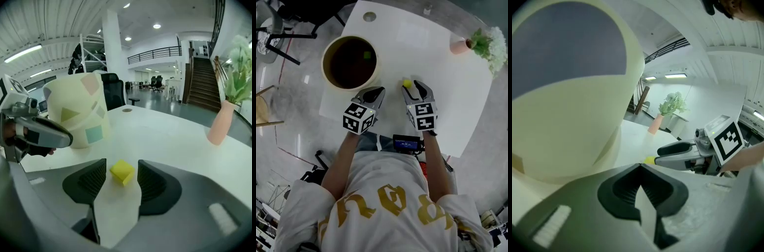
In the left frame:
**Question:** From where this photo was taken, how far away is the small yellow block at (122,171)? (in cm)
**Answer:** 10.5 cm from the camera.

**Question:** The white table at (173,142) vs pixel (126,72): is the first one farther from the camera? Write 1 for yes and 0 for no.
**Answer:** 0

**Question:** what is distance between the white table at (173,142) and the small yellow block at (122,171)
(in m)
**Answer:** Close to 0.158 m.

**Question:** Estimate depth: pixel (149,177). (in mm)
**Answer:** Estimated at 67 mm.

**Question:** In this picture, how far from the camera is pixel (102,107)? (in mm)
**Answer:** 189 mm from the camera.

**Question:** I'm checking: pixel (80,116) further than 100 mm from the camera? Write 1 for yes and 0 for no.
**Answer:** 1

